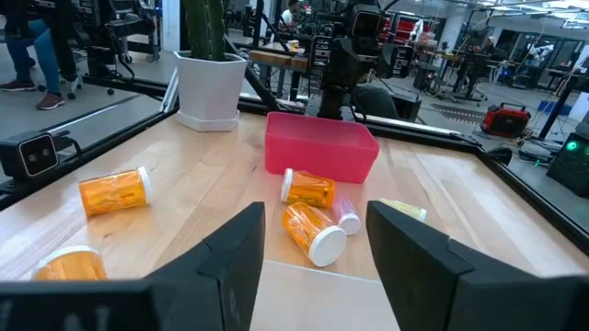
The width across the orange medicine bottle near <319, 238> works out to 43 millimetres.
Tip to tip, the orange medicine bottle near <319, 238> measures about 77 millimetres.
From the lens, the orange medicine bottle near <319, 238> is about 292 millimetres away.
